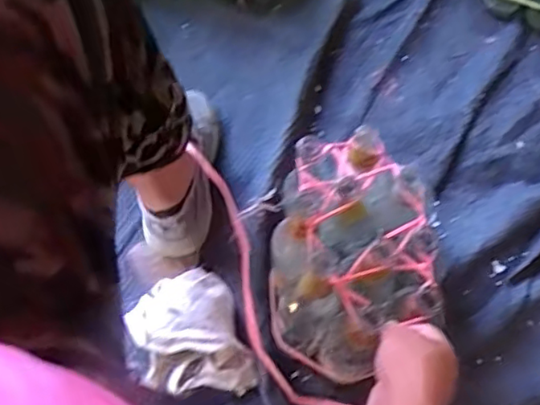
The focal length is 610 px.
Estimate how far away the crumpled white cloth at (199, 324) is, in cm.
78.6
